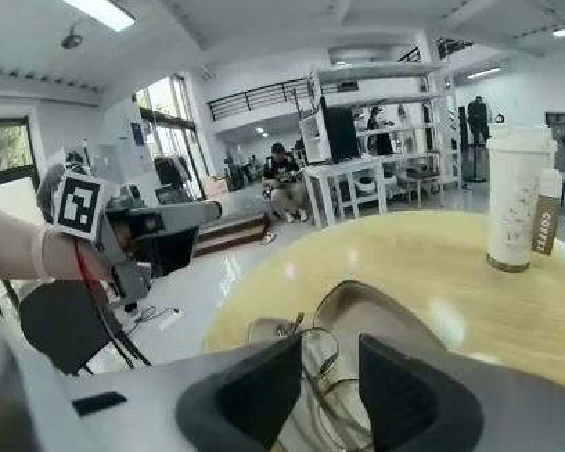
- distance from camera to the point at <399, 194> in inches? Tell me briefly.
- Roughly 107.5 inches.
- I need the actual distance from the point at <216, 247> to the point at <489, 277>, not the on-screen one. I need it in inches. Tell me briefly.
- Close to 113.2 inches.
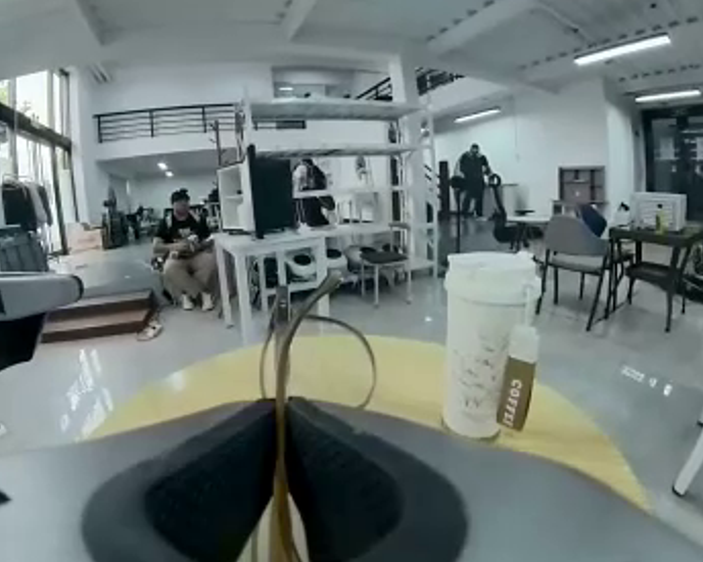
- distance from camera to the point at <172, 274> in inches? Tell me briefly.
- Roughly 101.4 inches.
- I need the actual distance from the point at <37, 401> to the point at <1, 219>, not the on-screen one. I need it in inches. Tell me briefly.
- Close to 131.0 inches.
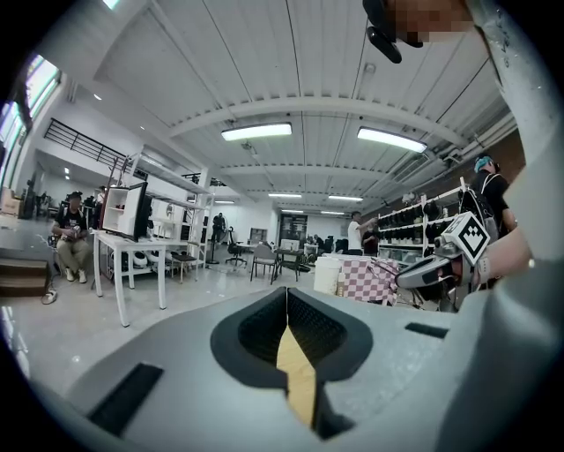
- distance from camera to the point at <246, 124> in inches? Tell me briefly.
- Roughly 80.8 inches.
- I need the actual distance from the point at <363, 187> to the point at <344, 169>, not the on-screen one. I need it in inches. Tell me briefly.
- Close to 58.3 inches.
